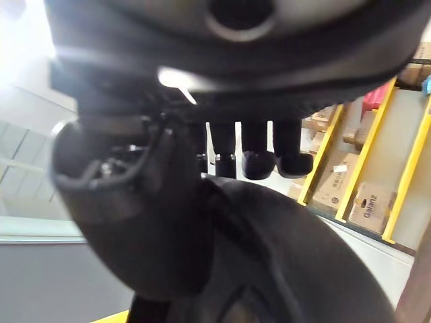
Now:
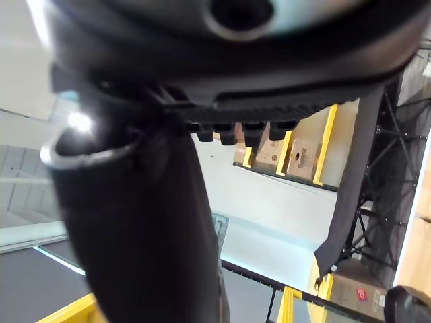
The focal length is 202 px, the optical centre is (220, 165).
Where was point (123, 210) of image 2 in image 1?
moved
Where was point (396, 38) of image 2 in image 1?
on the gripper
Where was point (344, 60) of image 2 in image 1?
on the gripper
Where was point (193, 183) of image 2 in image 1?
on the gripper
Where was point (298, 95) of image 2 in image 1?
on the gripper
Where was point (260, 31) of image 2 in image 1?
on the gripper
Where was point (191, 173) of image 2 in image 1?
on the gripper
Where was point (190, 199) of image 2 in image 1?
on the gripper
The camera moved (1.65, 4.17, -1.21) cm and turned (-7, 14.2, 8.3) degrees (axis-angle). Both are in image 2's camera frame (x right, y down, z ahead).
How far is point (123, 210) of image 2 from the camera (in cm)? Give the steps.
Same point in image 1: it moved, so can't triangulate
Estimated depth ≈ 5.5 cm
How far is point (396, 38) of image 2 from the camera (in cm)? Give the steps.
Same point in image 1: it moves with the camera, so can't triangulate
Estimated depth ≈ 5.1 cm
